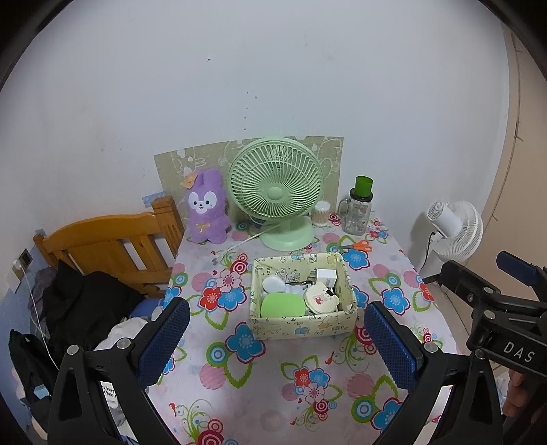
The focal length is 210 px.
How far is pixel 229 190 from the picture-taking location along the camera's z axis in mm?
484

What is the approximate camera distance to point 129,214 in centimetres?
65.0

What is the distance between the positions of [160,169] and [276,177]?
1.354 feet

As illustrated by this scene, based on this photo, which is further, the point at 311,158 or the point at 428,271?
the point at 428,271

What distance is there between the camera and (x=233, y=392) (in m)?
0.32

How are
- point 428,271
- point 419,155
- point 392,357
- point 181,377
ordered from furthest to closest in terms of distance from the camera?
point 428,271
point 419,155
point 181,377
point 392,357

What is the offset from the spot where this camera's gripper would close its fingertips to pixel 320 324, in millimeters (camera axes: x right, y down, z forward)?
(83, 122, 227)

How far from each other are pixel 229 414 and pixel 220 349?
5.71 inches

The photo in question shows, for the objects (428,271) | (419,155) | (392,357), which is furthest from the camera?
(428,271)

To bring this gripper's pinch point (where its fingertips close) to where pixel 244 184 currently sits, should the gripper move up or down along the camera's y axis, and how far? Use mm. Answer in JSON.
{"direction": "up", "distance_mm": 153}

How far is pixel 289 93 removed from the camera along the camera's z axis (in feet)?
1.61

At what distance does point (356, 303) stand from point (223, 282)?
339 mm

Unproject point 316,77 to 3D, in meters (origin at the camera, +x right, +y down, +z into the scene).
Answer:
(0.117, -0.459, 0.460)

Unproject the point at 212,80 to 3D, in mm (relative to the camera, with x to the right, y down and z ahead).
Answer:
(-174, -433, 435)

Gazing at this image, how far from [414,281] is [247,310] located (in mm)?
465

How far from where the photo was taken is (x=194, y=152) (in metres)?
0.57

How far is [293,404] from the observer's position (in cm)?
29.8

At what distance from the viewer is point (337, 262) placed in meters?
0.46

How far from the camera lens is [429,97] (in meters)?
0.48

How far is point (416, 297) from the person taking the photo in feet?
1.49

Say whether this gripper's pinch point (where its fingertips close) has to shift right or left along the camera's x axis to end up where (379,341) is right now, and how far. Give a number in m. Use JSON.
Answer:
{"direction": "right", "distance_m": 0.052}

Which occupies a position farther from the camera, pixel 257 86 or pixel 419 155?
pixel 419 155

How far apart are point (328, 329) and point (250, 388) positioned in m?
0.19

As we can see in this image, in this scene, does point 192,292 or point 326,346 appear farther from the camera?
point 192,292

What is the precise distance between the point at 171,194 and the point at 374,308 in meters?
0.70

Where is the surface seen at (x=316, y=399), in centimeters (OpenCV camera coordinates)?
(7.5, 29.8, 30.3)

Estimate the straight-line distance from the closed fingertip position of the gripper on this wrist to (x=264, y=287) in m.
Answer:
0.35
